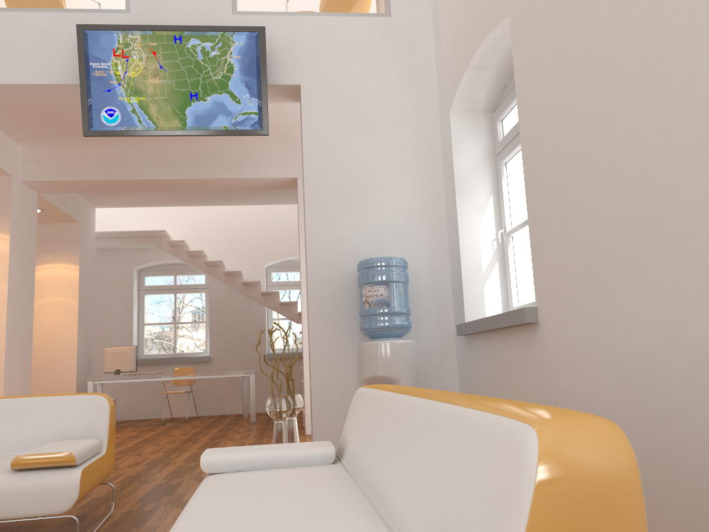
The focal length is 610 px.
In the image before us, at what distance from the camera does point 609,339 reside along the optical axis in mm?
2447

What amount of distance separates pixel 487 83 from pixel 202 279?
9.70m

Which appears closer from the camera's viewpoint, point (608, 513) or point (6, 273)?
point (608, 513)

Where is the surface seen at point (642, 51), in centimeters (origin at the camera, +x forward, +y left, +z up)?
(217, -102, 76)

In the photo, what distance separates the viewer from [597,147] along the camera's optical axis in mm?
2494

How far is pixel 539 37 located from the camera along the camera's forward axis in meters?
3.02

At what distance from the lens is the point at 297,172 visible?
736 cm

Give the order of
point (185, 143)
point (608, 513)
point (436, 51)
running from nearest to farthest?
point (608, 513)
point (436, 51)
point (185, 143)

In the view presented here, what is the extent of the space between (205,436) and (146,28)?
4.63 metres

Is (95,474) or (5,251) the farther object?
(5,251)

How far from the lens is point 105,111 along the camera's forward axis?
15.2 ft

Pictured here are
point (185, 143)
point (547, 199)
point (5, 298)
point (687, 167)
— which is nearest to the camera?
point (687, 167)

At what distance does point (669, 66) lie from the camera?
2016mm

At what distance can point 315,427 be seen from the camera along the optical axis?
4517mm

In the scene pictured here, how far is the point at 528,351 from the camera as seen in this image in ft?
10.8

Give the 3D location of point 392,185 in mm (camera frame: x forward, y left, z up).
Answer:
(4880, -300, 636)

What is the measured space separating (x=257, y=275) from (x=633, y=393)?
9208 millimetres

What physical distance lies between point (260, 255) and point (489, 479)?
1034 centimetres

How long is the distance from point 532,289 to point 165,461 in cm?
340

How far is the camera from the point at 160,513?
3.33m

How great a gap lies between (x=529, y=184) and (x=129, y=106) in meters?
3.09

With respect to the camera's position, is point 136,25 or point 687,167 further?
point 136,25

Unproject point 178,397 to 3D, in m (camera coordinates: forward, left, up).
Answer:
(10.58, 3.02, -2.27)
